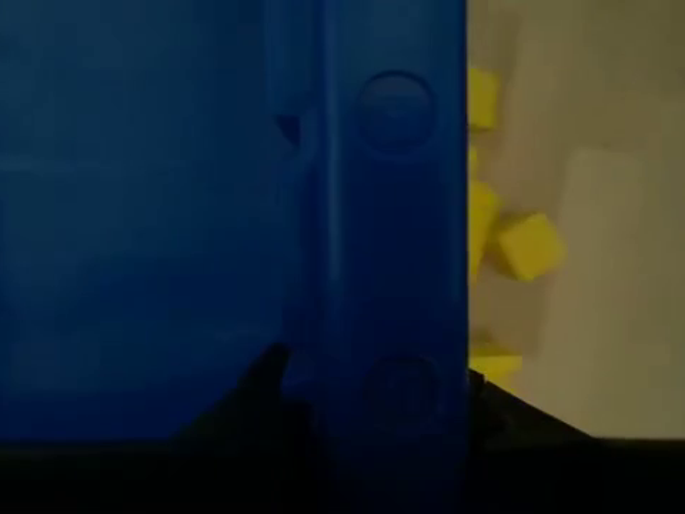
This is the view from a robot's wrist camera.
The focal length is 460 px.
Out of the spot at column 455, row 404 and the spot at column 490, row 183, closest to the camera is the spot at column 455, row 404.
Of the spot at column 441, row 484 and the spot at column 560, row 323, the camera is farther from the spot at column 560, row 323.
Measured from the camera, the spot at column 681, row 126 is 0.301 meters away.
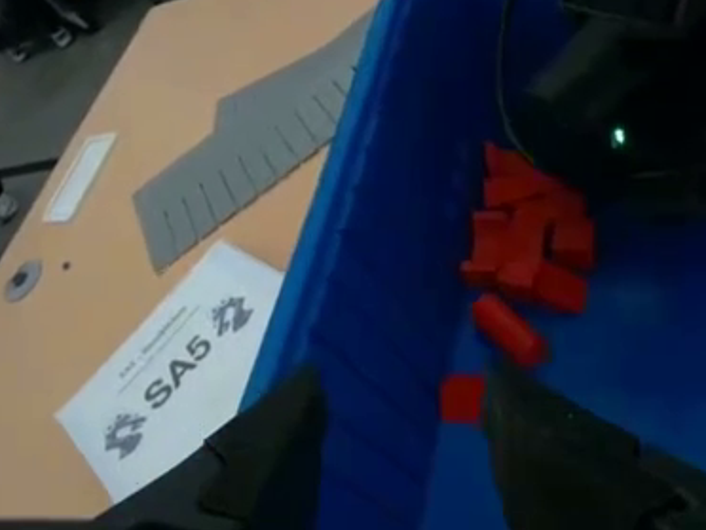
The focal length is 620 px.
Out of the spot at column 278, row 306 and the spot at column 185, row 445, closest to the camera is the spot at column 278, row 306.
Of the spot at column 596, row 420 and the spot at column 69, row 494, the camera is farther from the spot at column 69, row 494.
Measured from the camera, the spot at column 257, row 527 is 0.057 meters away.
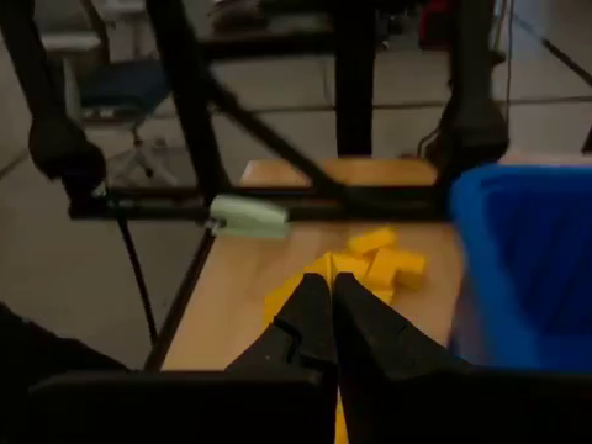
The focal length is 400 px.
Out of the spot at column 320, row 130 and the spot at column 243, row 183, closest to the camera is the spot at column 243, row 183.
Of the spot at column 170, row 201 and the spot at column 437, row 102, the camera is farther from the spot at column 437, row 102.
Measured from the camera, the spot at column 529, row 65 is 2.759 meters away.
